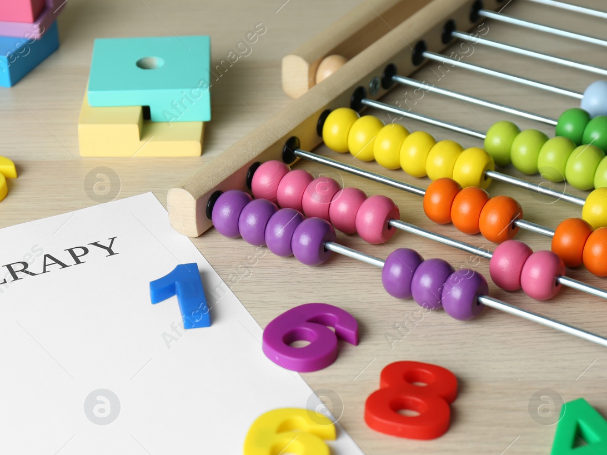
**Estimate depth: the yellow wooden block located at [134, 133]. Measure in mm.**
564 millimetres

**Work out which of pixel [0, 136] and pixel [336, 293] is closer to the camera.**
Pixel [336, 293]

**does pixel [73, 413] exceed 1000 millimetres in distance from the camera**
No

**distance from camera to pixel [407, 383]? Measure in mm.**
460 millimetres

